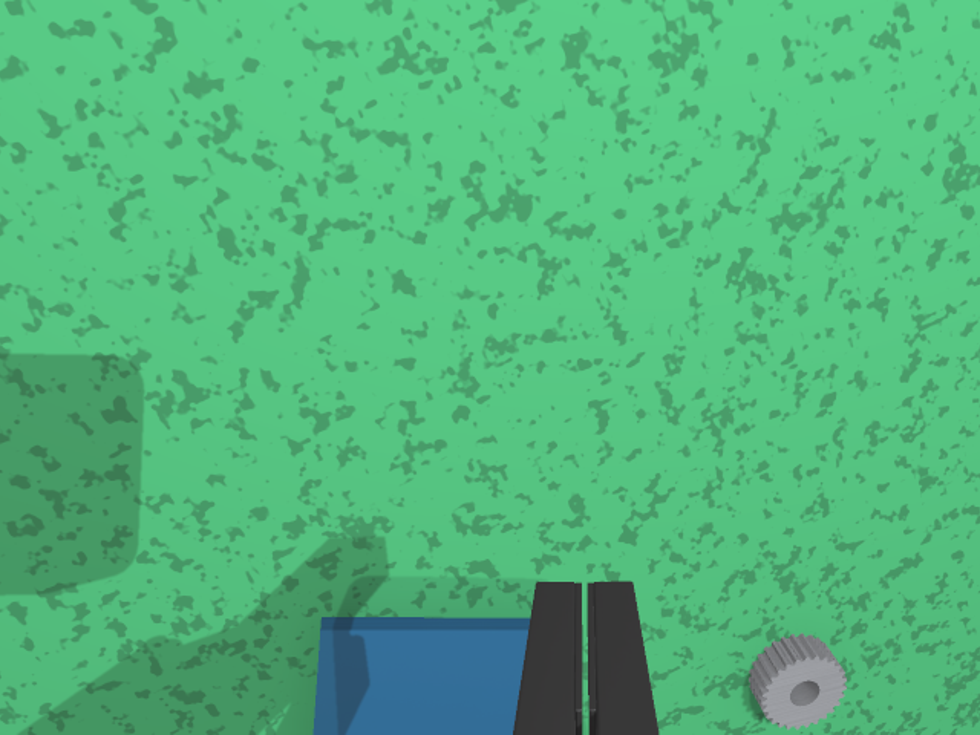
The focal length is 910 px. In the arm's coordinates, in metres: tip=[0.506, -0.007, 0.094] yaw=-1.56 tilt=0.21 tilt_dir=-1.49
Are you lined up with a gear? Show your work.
Gear: pixel (797, 682)
Going straight down, the gripper lands at: (488, 336)
Gap right in the picture ≈ 0.096 m
Gap up in the picture ≈ -0.126 m
Picture right, in the arm's axes = (cos(yaw), sin(yaw)) = (cos(-1.56), sin(-1.56)) = (0.011, -1.000)
Picture up, in the arm's axes = (-sin(yaw), cos(yaw)) = (1.000, 0.011)
Move = gap right * picture right + gap up * picture up = 0.096 * (0.011, -1.000) + (-0.126) * (1.000, 0.011) = (-0.125, -0.097) m
New position = tip + move = (0.506, -0.007) + (-0.125, -0.097) = (0.381, -0.104) m
Length of the move = sqrt((-0.125)^2 + (-0.097)^2) = 0.158 m
Lined up (within 0.02 m)? 0.158 >= 0.02, so no
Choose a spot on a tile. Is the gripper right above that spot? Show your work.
Tile: pixel (418, 676)
Going straight down, the gripper lands at: (488, 336)
Gap right in the picture ≈ -0.027 m
Gap up in the picture ≈ -0.106 m
Picture right, in the arm's axes = (cos(yaw), sin(yaw)) = (cos(-1.56), sin(-1.56)) = (0.011, -1.000)
Picture up, in the arm's axes = (-sin(yaw), cos(yaw)) = (1.000, 0.011)
Move = gap right * picture right + gap up * picture up = -0.027 * (0.011, -1.000) + (-0.106) * (1.000, 0.011) = (-0.106, 0.026) m
New position = tip + move = (0.506, -0.007) + (-0.106, 0.026) = (0.400, 0.019) m
Length of the move = sqrt((-0.106)^2 + 0.026^2) = 0.109 m
Lined up (within 0.02 m)? 0.109 >= 0.02, so no
